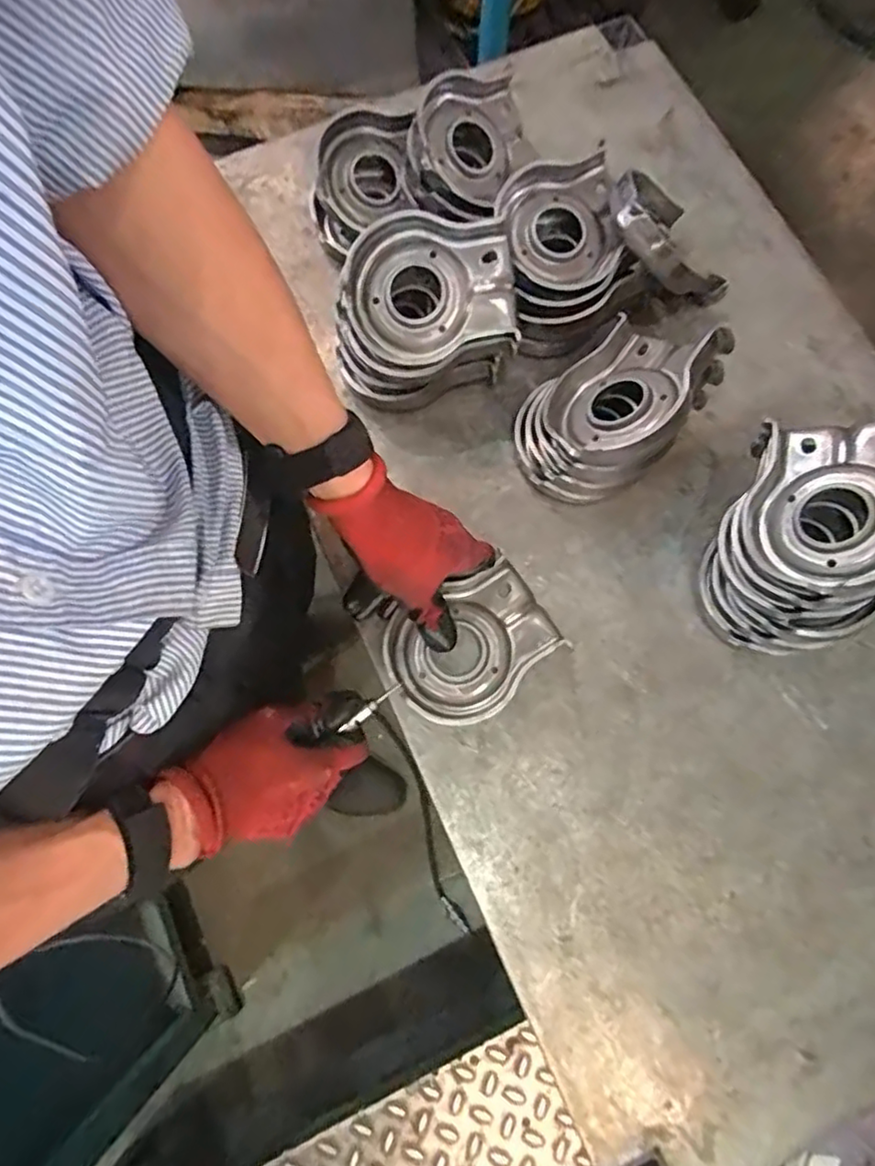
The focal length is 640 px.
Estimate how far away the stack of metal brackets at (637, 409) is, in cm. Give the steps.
Opposite edges: (533, 489), (725, 326)
Real size ≈ 19.4 cm
Size in the image = √((725 − 533)² + (489 − 326)²) = 252 px
Distance = focal length × real size / size in the image = 640 × 19.4 / 252 = 49.3 cm
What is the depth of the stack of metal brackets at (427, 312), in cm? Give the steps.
Opposite edges: (414, 210), (414, 410)
Real size ≈ 15.9 cm
Size in the image = 410 − 210 = 200 px
Distance = focal length × real size / size in the image = 640 × 15.9 / 200 = 50.9 cm
